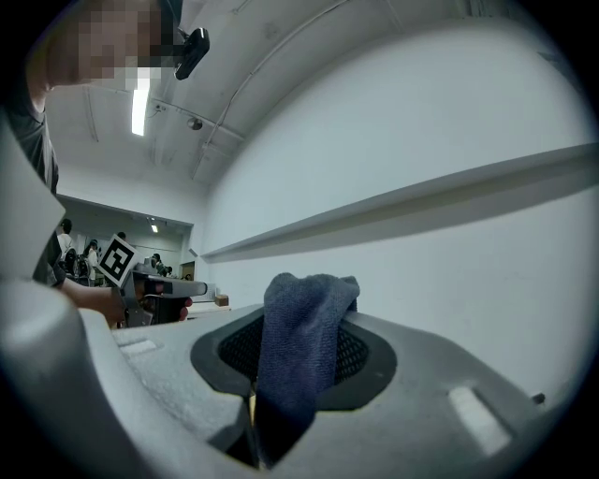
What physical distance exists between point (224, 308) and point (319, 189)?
5.722 feet

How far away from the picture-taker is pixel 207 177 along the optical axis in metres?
2.693

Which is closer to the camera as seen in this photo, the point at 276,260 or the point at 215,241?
the point at 276,260

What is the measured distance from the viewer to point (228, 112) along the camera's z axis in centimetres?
143.4

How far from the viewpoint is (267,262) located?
1.189 metres

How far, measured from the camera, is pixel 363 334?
6.2 cm

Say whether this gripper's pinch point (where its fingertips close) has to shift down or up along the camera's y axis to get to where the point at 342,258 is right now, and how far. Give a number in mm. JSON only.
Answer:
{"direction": "down", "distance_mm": 72}

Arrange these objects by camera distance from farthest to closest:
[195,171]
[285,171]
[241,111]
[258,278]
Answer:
1. [195,171]
2. [241,111]
3. [258,278]
4. [285,171]

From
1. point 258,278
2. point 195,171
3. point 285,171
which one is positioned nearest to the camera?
point 285,171

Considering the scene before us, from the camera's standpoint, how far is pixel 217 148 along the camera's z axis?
6.511 feet

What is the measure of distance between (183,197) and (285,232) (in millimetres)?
2920

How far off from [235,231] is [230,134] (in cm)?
154.5

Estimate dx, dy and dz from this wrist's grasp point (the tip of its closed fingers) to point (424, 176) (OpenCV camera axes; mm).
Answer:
(476, -274, 291)

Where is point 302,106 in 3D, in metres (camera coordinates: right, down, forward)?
(0.046, -1.163, 1.006)

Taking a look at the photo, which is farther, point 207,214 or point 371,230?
point 207,214

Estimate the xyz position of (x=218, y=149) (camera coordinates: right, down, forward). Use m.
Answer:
(-1.343, -1.474, 2.003)

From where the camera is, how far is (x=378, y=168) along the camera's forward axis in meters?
0.527

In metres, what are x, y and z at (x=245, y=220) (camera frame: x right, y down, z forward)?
(-0.475, -0.142, 1.246)

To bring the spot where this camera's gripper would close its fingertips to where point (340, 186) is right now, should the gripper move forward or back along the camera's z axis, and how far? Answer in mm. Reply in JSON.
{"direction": "forward", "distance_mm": 537}

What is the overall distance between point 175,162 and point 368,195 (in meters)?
3.704

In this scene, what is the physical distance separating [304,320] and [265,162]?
4.531 feet

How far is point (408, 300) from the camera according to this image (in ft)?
1.621

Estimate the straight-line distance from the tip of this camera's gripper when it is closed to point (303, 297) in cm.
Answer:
2.8

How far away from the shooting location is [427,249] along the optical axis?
481 millimetres

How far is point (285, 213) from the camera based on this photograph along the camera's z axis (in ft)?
2.870

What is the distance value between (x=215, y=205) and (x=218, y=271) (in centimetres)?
108.4

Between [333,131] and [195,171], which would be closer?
[333,131]
